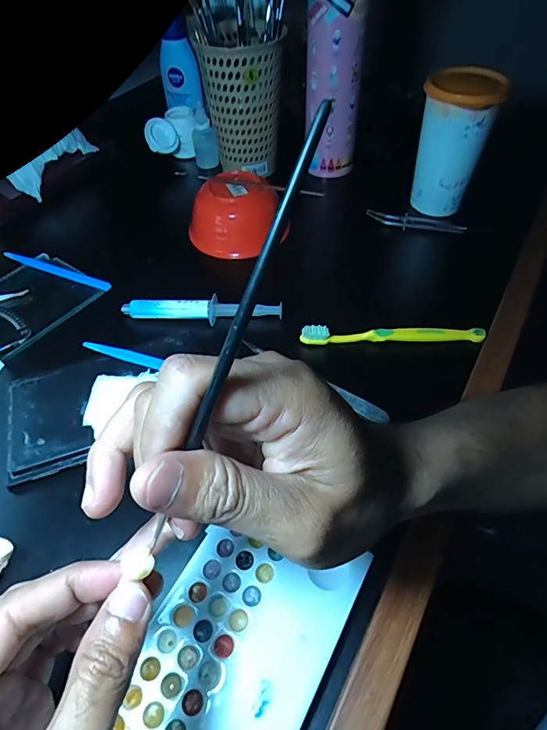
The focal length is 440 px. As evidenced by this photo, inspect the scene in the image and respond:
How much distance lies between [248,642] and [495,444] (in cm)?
16.8

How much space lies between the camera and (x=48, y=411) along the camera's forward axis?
0.329 metres

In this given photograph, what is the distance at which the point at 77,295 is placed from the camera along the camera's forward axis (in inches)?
16.82

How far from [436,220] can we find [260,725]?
47.2cm

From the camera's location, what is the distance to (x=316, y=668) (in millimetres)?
227

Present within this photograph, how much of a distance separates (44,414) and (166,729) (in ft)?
0.709

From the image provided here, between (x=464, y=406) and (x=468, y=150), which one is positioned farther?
(x=468, y=150)

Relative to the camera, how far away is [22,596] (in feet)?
0.536

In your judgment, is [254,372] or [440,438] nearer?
[254,372]

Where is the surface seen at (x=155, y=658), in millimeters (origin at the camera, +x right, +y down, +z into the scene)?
(-63, 155, 233)

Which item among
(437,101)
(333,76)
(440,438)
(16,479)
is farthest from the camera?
(333,76)

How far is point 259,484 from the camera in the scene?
149 mm

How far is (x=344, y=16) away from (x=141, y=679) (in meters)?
0.557

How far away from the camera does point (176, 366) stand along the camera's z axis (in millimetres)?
142

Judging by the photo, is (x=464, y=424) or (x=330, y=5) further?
(x=330, y=5)

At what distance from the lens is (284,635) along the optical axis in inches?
9.32

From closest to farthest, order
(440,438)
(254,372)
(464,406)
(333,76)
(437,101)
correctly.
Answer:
(254,372) → (440,438) → (464,406) → (437,101) → (333,76)

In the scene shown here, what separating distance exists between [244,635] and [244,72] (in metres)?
0.500

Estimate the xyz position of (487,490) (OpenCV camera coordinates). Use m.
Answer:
(0.114, 0.067, 0.234)

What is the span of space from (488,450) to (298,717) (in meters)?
0.161

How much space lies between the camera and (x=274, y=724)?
21.4 centimetres

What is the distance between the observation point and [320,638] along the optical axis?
0.235m

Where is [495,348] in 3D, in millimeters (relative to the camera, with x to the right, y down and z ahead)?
(185, -13, 366)
